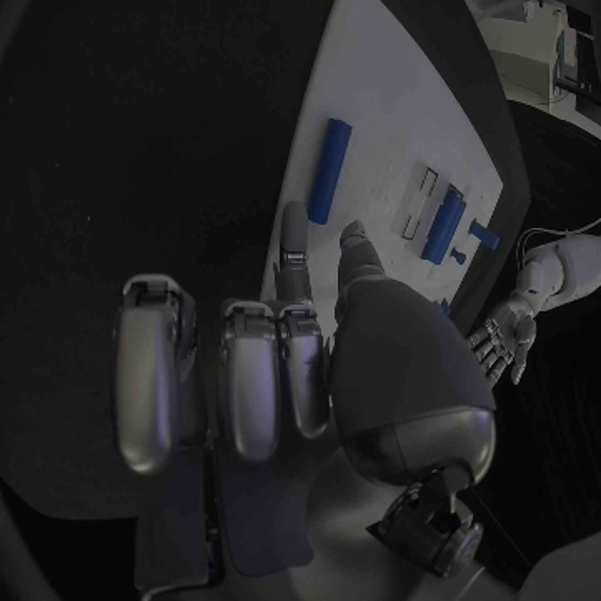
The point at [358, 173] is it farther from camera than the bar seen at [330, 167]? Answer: Yes
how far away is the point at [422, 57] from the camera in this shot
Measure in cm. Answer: Depth: 11.5 cm.
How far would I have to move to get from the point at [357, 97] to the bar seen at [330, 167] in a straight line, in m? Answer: It's about 0.046 m.
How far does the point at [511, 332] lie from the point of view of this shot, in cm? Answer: 32.4 cm.
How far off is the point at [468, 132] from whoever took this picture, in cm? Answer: Estimated at 17.3 cm.
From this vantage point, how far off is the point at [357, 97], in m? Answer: Estimated at 0.116 m.
